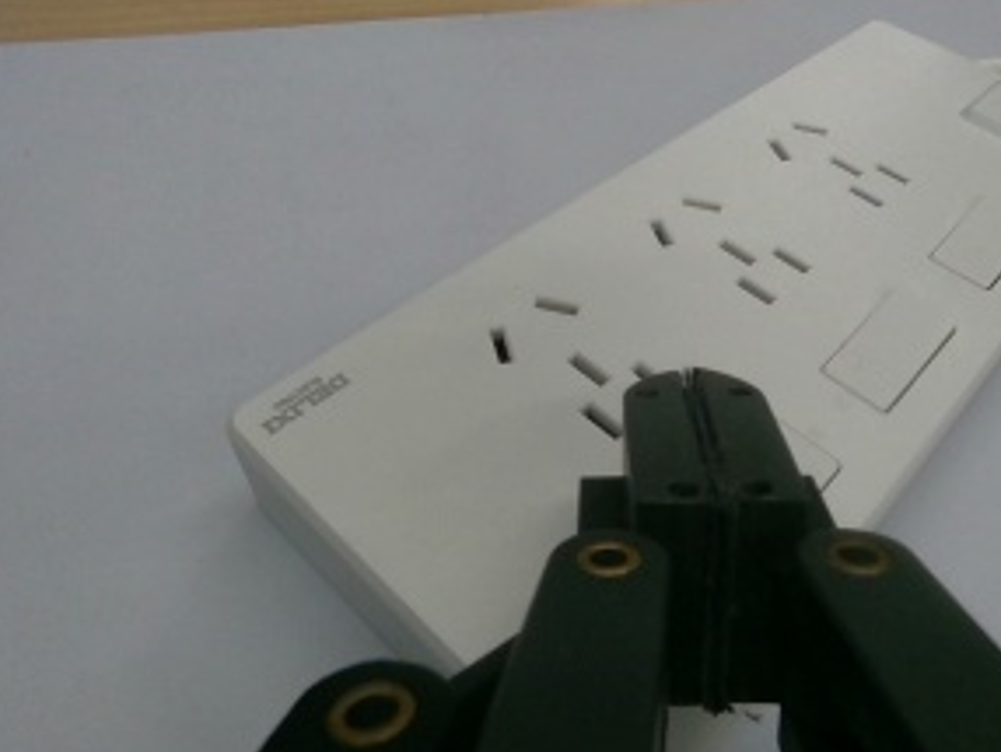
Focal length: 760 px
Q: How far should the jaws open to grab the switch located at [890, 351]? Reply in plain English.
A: To grasp the switch located at [890, 351], the gripper must open about 1.4cm.
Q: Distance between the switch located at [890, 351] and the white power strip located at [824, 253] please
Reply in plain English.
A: distance from the switch located at [890, 351] to the white power strip located at [824, 253] is roughly 2.7cm
